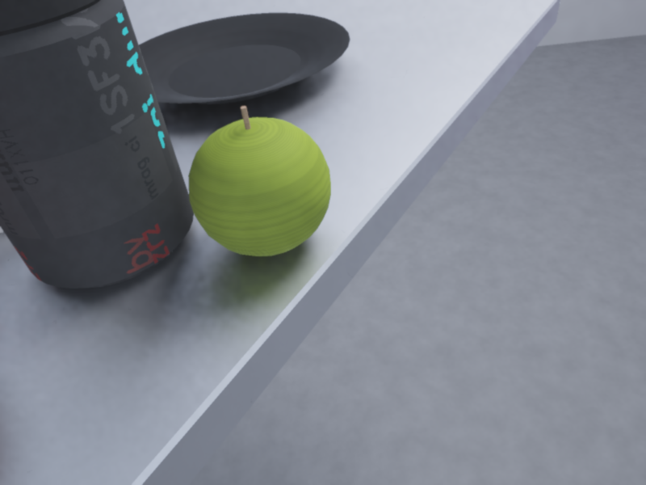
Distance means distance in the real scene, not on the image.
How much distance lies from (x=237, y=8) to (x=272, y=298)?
0.503m

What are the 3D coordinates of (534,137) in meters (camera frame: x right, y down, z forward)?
(0.875, -0.432, 2.056)

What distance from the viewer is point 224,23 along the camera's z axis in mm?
511

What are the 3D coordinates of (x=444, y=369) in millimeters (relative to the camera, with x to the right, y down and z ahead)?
(307, 322, 1259)

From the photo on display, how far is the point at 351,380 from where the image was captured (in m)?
1.263

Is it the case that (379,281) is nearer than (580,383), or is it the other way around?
(580,383)

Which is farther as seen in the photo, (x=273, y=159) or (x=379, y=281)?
(x=379, y=281)

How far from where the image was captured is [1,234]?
0.962ft

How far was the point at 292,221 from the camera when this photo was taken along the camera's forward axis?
221 mm

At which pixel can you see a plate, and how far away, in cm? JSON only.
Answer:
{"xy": [241, 56], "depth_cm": 47.1}

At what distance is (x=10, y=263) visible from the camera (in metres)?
0.272

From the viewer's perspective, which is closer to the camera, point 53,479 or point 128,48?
point 53,479

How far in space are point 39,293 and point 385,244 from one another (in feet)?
4.719

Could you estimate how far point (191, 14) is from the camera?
613 millimetres

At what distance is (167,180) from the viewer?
0.798 feet

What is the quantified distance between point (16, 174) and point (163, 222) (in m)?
0.066

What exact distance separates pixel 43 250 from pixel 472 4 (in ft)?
1.613

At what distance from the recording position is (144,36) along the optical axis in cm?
56.4
